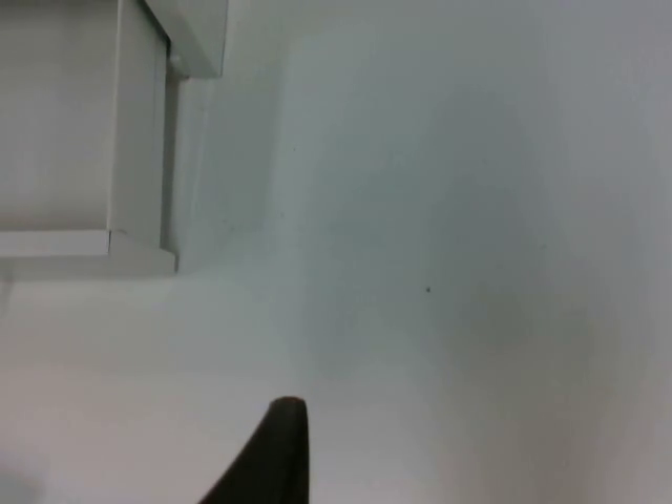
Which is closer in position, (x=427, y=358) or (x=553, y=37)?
(x=427, y=358)

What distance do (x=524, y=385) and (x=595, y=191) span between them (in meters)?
0.109

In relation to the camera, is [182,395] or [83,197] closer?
[182,395]

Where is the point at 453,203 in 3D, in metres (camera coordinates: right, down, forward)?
(0.064, -0.036, 0.345)

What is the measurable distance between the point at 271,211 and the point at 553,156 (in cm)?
15.5

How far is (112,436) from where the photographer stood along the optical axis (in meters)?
0.335

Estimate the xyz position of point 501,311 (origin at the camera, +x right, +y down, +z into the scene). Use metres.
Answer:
(0.085, 0.021, 0.328)

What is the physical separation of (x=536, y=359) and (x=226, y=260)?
0.559 feet

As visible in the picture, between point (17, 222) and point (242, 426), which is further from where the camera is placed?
point (17, 222)

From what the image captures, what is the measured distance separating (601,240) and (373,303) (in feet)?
0.397

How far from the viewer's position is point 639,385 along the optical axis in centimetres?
31.2

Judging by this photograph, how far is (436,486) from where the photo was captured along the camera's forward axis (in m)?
0.312

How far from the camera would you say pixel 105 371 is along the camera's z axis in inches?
13.55

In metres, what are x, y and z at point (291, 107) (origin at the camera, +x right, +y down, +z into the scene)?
(-0.025, -0.094, 0.369)

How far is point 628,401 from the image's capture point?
1.020 ft

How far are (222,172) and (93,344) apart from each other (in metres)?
0.118

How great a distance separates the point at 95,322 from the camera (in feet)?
1.153

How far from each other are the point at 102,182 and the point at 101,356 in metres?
0.101

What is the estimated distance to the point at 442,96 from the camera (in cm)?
36.0

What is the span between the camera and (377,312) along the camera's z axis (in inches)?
13.20

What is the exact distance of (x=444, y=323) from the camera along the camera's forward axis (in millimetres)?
330
